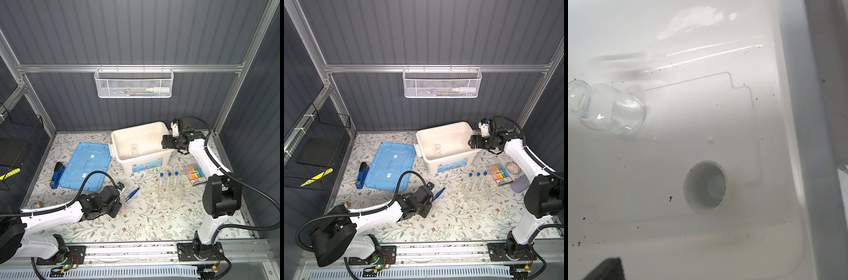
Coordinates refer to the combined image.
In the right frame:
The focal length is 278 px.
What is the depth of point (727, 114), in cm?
29.7
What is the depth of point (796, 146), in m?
0.111
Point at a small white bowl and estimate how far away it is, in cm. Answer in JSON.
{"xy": [704, 188], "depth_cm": 28.6}
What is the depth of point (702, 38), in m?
0.287
